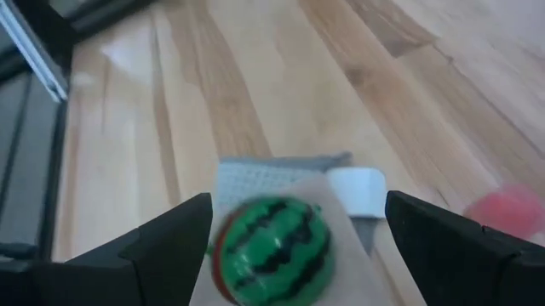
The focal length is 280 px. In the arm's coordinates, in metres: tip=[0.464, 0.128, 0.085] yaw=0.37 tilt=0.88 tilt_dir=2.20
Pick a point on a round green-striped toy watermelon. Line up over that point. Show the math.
Round green-striped toy watermelon: at (271, 249)
Spot straight below the gripper: (313, 220)
Offset right in the picture ≈ -0.017 m
Offset up in the picture ≈ -0.015 m
Picture right, in the arm's axes = (cos(yaw), sin(yaw)) = (cos(0.37), sin(0.37)) = (0.932, 0.362)
Picture up, in the arm's axes = (-sin(yaw), cos(yaw)) = (-0.362, 0.932)
Move = offset right × picture right + offset up × picture up = -0.017 × (0.932, 0.362) + (-0.015) × (-0.362, 0.932) = (-0.010, -0.020) m
Target = tip + move = (0.464, 0.128) + (-0.010, -0.020) = (0.454, 0.108) m
Length of the move = √((-0.010)² + (-0.020)²) = 0.022 m
Lined up before moving (within 0.02 m)? 0.022 ≥ 0.02, so no
